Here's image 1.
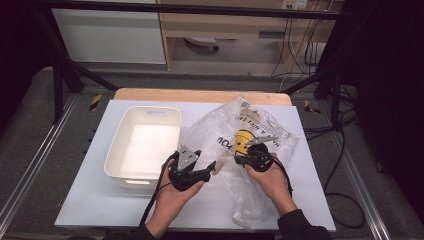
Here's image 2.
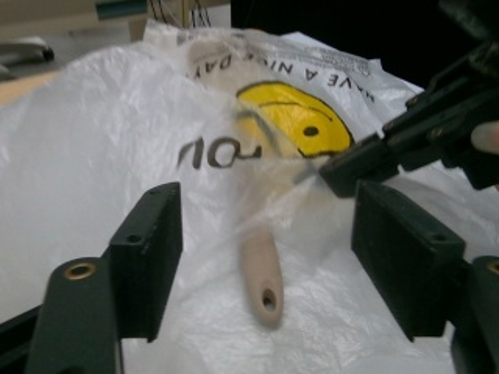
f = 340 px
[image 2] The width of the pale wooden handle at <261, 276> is 23 mm.
